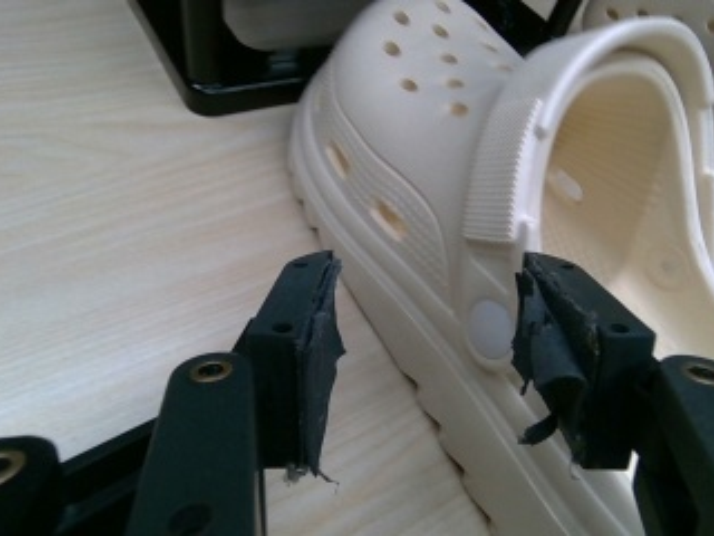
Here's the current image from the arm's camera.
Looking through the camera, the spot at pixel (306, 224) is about 210 mm away.
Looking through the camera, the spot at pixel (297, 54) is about 263 mm away.
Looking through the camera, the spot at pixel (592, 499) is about 95 mm away.
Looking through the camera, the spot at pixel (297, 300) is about 86 mm away.
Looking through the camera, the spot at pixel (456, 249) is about 142 mm away.
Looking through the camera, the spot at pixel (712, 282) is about 153 mm away.
